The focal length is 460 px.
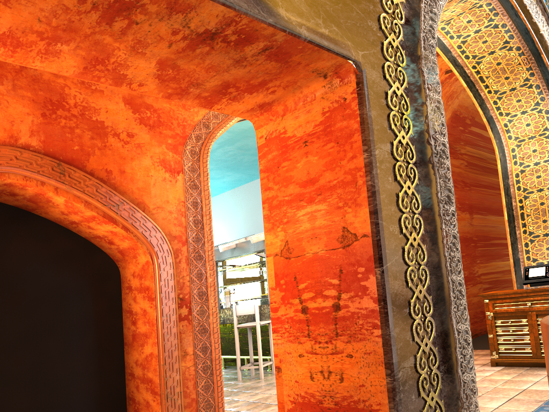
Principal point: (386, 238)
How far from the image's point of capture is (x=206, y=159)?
17.7ft

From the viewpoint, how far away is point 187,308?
5.05 metres

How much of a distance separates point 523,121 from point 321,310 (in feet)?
15.6

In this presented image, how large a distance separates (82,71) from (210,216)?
2870 mm

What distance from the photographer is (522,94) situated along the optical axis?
6.28m

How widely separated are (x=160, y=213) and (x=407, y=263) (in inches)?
131

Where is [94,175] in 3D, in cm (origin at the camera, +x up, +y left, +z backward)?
(62, 288, -451)

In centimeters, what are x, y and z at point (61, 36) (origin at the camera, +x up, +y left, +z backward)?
(98, 158, -221)

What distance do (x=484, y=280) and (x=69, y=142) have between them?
27.2ft

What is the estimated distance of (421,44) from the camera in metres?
3.25

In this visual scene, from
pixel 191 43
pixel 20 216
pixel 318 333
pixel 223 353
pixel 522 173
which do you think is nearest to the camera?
pixel 191 43

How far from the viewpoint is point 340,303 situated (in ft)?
9.60

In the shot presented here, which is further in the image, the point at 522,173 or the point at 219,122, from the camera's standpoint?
the point at 522,173

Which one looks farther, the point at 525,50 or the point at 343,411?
the point at 525,50

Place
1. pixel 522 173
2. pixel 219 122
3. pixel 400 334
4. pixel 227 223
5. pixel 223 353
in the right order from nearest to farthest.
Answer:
pixel 400 334
pixel 219 122
pixel 522 173
pixel 223 353
pixel 227 223

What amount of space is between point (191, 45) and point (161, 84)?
511 mm

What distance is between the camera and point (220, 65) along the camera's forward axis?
2657 millimetres

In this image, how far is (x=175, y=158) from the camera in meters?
5.18

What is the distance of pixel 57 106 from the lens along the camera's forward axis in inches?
171

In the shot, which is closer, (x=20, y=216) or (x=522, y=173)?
(x=20, y=216)

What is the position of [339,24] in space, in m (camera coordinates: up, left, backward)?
(1.28, 0.29, -2.73)

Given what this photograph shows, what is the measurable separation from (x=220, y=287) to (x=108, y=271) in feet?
23.4

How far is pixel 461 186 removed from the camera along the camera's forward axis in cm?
1025
